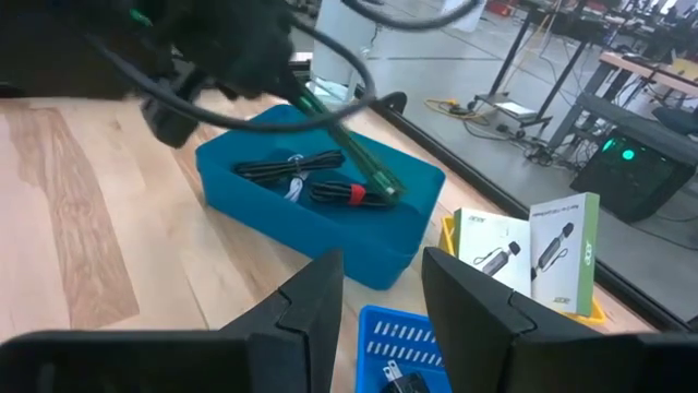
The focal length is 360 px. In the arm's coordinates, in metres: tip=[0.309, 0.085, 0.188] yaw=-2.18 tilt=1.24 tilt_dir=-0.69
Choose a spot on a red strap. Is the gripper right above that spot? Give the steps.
Red strap: at (357, 189)
Spot straight below the gripper: below the image
Gap right in the image ~ 0.044 m
Gap up in the image ~ 0.281 m
Image right, in the arm's axes = (cos(yaw), sin(yaw)) = (cos(-2.18), sin(-2.18)) = (-0.572, -0.820)
Image up, in the arm's axes = (-sin(yaw), cos(yaw)) = (0.820, -0.572)
Move = gap right * image right + gap up * image up = 0.044 * (-0.572, -0.820) + 0.281 * (0.820, -0.572) = (0.205, -0.197) m
Target = tip + move = (0.309, 0.085) + (0.205, -0.197) = (0.514, -0.112) m
Distance to move = sqrt(0.205**2 + (-0.197)**2) = 0.284 m
Lined up (within 0.02 m)? 0.284 >= 0.02, so no
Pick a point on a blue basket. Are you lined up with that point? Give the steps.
Blue basket: at (260, 207)
Spot straight below the gripper: below the image
Gap right in the image ~ -0.063 m
Gap up in the image ~ 0.202 m
Image right, in the arm's axes = (cos(yaw), sin(yaw)) = (cos(-2.18), sin(-2.18)) = (-0.572, -0.820)
Image up, in the arm's axes = (-sin(yaw), cos(yaw)) = (0.820, -0.572)
Move = gap right * image right + gap up * image up = -0.063 * (-0.572, -0.820) + 0.202 * (0.820, -0.572) = (0.202, -0.064) m
Target = tip + move = (0.309, 0.085) + (0.202, -0.064) = (0.511, 0.021) m
Distance to move = sqrt(0.202**2 + (-0.064)**2) = 0.212 m
Lined up (within 0.02 m)? 0.212 >= 0.02, so no
